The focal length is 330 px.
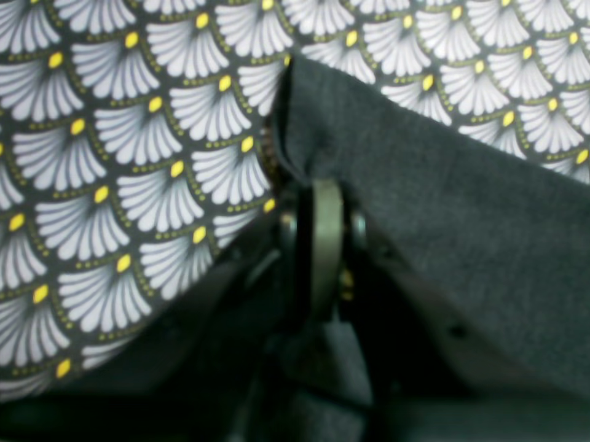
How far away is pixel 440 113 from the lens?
14.1 centimetres

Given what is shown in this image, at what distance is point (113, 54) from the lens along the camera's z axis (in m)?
0.13

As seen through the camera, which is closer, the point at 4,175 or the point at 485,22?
the point at 4,175

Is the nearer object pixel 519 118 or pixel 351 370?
pixel 351 370

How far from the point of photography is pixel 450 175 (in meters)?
0.13

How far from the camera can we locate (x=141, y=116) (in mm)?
131

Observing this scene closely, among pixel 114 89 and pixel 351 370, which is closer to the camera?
pixel 351 370

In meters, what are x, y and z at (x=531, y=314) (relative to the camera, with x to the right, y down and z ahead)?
(0.090, 0.035, 0.121)

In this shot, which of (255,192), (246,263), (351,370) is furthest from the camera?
(255,192)

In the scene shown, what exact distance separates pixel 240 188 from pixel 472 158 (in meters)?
0.09

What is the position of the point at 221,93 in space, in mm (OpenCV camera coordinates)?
(-29, -51, 135)

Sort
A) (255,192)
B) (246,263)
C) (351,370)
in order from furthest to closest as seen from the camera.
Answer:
(255,192) > (351,370) > (246,263)

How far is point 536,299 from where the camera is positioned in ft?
0.40

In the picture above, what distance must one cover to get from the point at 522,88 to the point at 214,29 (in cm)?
13.7

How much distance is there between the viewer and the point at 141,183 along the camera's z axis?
0.420 ft

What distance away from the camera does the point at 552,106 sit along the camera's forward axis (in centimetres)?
14.5

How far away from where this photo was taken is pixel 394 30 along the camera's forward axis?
0.474 ft

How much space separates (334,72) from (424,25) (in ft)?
0.17

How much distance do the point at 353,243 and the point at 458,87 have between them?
99 millimetres

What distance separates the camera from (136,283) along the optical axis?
0.12m

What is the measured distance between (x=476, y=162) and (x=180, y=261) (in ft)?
0.39

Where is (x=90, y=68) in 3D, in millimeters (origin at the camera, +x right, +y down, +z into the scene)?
(-78, -59, 132)

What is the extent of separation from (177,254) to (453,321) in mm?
97
